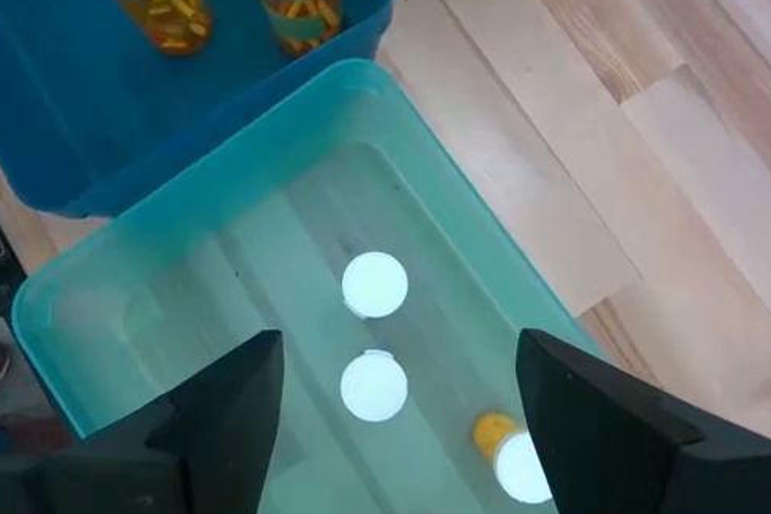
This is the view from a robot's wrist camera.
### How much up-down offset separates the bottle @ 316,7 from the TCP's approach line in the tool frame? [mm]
Up by 84 mm

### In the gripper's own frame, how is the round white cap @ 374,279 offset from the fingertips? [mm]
Left by 1 mm, down by 21 mm, forward by 91 mm

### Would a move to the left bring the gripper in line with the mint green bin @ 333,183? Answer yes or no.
Yes

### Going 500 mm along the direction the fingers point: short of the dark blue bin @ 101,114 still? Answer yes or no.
No

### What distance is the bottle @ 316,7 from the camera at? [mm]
Roughly 233 mm

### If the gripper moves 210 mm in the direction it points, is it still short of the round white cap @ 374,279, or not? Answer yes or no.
No

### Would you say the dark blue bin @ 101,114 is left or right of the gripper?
Left

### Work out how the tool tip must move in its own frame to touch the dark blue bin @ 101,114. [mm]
Left by 150 mm, up by 34 mm, forward by 200 mm

